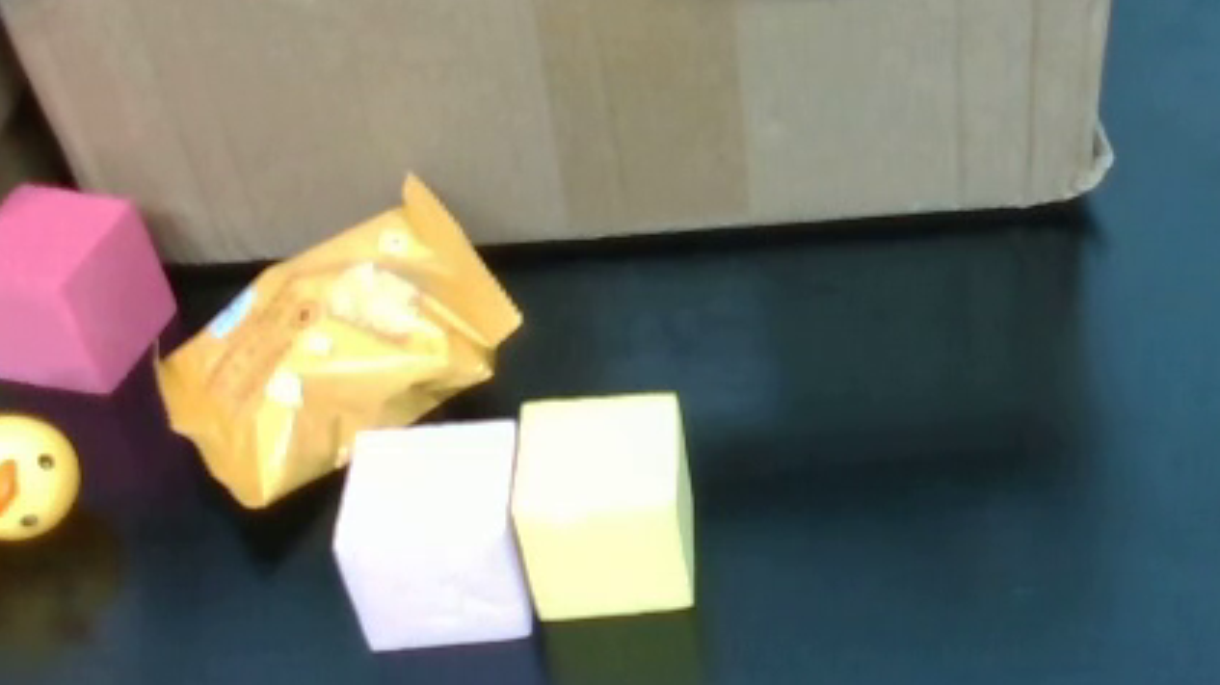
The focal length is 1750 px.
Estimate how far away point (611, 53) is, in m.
0.46
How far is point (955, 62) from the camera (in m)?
0.47
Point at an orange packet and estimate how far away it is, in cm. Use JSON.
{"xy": [331, 342], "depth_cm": 42.9}
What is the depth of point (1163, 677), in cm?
38.1
